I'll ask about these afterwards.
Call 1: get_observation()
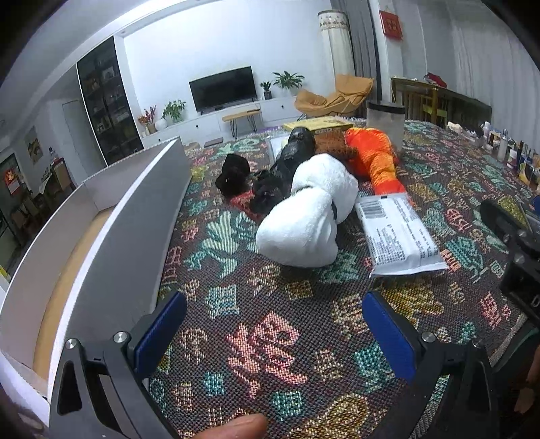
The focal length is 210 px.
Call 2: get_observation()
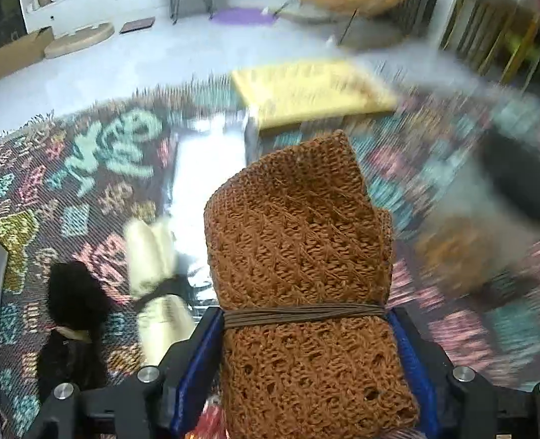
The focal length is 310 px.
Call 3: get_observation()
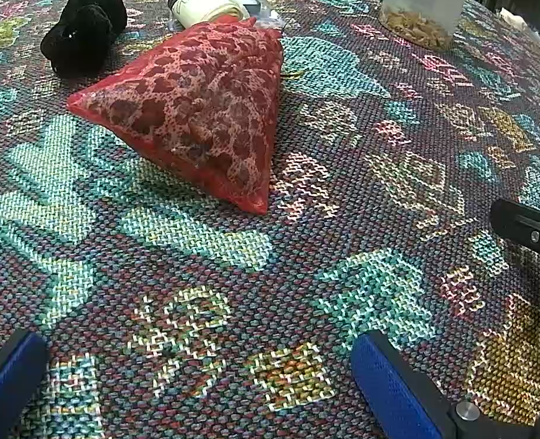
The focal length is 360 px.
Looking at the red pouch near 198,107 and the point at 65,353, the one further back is the red pouch near 198,107.
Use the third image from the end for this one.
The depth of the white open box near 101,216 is forty centimetres.
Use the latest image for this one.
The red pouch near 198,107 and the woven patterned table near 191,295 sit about seven centimetres from each other.
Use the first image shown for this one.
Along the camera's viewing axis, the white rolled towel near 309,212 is sixteen centimetres out.
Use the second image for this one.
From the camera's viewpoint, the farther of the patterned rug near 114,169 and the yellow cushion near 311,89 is the yellow cushion.
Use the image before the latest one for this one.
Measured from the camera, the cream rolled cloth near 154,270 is sixteen centimetres away.
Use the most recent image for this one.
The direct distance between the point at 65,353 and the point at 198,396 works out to five centimetres.
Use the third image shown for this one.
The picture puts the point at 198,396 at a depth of ten centimetres.
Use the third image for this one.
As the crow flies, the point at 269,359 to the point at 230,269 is four centimetres.
